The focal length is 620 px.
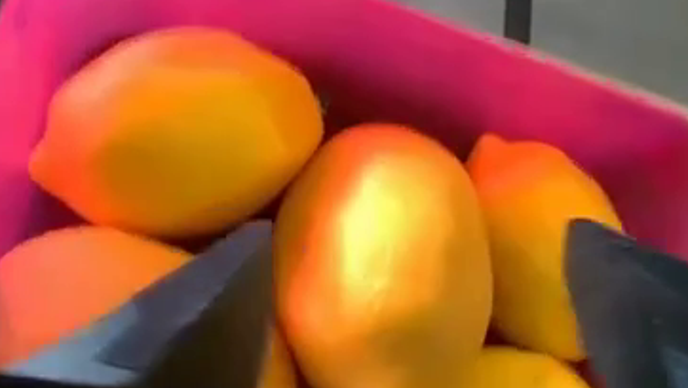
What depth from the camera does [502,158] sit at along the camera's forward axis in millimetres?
169

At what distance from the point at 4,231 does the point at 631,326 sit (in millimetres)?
116

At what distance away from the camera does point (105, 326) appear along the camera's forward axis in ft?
0.230

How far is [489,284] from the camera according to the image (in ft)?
0.459

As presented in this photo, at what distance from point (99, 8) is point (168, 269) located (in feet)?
0.212

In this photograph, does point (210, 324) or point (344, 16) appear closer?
point (210, 324)

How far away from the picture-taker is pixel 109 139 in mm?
126

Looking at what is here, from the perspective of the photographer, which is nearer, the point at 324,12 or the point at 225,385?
the point at 225,385

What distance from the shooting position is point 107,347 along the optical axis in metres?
0.065

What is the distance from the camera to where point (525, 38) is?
132.6 cm

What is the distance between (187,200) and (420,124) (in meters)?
0.072

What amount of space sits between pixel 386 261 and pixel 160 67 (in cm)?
6.3

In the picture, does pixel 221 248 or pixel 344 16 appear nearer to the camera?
pixel 221 248

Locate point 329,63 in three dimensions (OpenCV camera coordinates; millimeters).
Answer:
(-4, -33, 156)

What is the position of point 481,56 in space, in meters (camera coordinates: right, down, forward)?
(0.035, -0.035, 0.151)

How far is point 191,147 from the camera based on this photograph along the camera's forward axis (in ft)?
0.431

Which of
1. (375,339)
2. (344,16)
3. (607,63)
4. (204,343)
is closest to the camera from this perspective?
(204,343)

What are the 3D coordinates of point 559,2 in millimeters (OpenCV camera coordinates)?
(503, -445, 1383)

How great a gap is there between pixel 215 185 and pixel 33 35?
0.157 feet

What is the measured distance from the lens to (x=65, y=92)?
0.431ft

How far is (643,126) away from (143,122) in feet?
0.433

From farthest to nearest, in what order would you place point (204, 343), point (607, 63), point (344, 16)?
point (607, 63)
point (344, 16)
point (204, 343)

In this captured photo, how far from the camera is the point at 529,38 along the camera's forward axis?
1.330 metres
